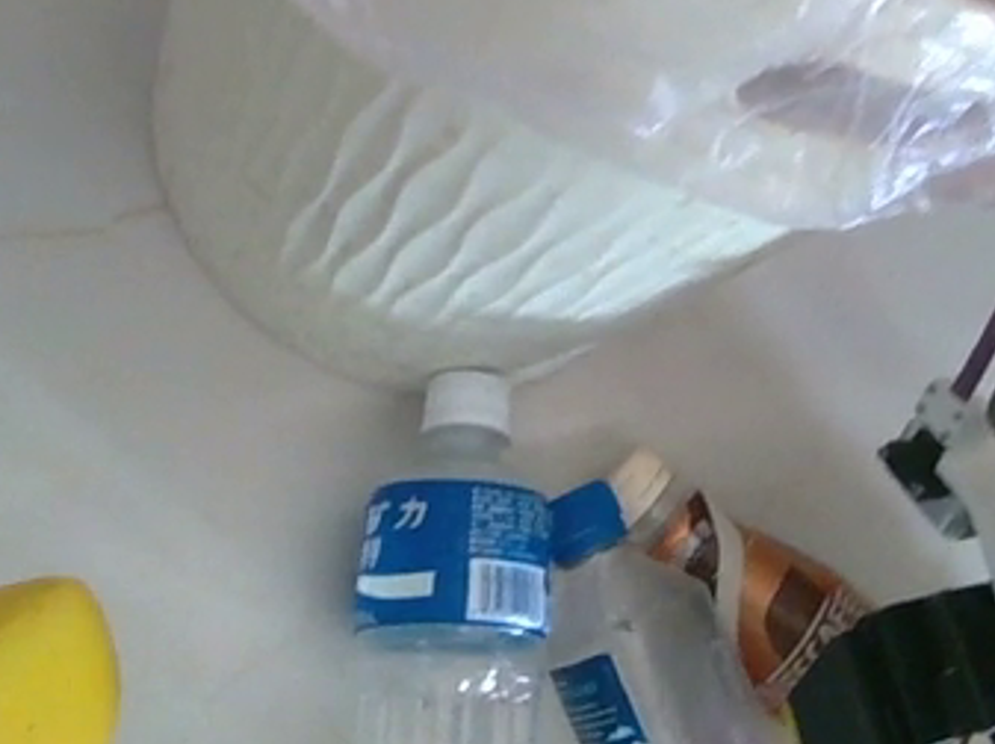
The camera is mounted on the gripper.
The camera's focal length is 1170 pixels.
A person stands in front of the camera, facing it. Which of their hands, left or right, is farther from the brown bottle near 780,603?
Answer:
Right.
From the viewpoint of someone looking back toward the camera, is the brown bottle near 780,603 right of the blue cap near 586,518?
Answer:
No.
